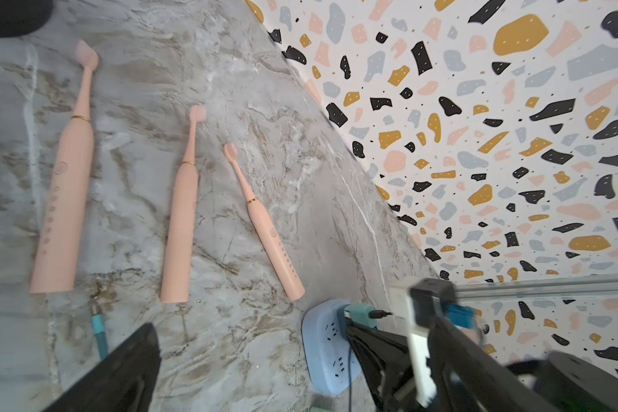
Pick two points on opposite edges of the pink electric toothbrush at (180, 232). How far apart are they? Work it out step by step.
Actual size ~ 20.2 cm
Edge pixels: (173, 302), (193, 105)
Apparent size = sqrt((193 - 173)**2 + (302 - 105)**2) = 198 px
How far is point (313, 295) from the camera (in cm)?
40.0
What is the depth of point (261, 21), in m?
0.529
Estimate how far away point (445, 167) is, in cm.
60.4
